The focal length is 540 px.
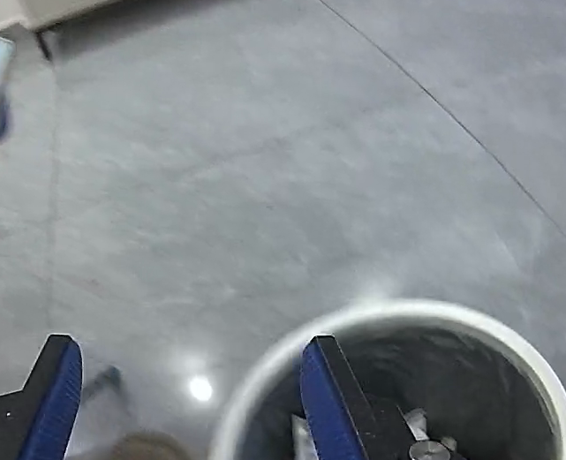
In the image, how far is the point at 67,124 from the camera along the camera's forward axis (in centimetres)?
124.1

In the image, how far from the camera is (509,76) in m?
1.042

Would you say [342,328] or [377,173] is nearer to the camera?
[342,328]

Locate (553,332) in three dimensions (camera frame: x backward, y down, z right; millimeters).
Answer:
(-633, 131, 352)

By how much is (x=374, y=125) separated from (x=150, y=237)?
45.6cm

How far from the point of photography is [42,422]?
3.08 inches

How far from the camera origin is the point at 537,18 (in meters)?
1.205

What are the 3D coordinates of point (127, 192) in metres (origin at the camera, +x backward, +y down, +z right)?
(-0.991, -0.069, -0.290)

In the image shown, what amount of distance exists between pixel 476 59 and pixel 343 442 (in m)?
1.173

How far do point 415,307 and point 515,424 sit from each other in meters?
0.121

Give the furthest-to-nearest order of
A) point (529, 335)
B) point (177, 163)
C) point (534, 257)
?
point (177, 163) → point (534, 257) → point (529, 335)

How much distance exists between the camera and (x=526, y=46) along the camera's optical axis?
1.118 m

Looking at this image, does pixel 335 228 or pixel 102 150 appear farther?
pixel 102 150

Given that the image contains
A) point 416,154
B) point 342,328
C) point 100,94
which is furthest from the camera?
point 100,94

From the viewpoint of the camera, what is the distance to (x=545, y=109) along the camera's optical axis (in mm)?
949

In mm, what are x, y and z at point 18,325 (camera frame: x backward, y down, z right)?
(-798, 159, -421)

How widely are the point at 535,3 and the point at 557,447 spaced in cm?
131.3

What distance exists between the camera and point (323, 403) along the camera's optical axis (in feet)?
0.346

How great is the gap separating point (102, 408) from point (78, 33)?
56.52 inches

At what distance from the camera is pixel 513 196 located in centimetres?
81.1

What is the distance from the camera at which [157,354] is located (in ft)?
2.356

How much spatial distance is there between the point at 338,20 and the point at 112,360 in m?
1.031

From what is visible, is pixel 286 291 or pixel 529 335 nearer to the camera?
pixel 529 335
